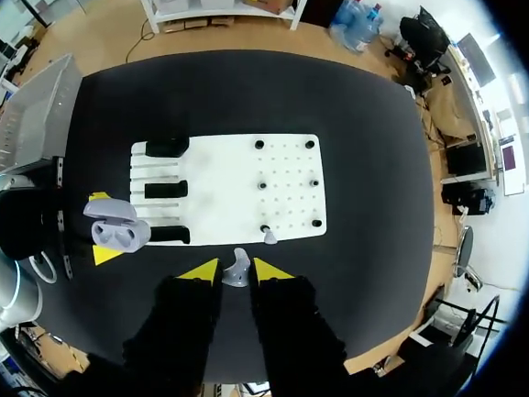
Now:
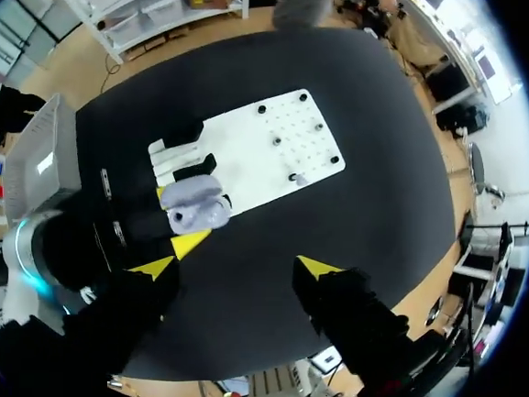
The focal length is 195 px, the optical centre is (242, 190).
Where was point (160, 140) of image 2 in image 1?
[144, 143]
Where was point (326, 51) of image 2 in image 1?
[356, 98]
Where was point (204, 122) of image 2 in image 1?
[192, 139]
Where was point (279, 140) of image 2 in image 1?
[264, 185]
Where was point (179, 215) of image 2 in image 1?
moved
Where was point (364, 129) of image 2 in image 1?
[362, 197]
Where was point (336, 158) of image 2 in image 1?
[319, 222]
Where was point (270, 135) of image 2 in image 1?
[257, 175]
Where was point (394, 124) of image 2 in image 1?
[396, 199]
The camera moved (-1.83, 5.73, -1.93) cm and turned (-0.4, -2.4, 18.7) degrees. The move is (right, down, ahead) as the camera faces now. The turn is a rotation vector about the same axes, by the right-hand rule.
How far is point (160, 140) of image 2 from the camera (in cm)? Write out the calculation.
Match in image 1: (144, 143)
Lens distortion: too large to triangulate
Depth by eye: about 29.2 cm
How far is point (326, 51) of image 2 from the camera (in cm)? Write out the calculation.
Match in image 1: (356, 98)
Lens distortion: too large to triangulate
Depth by eye: about 32.0 cm
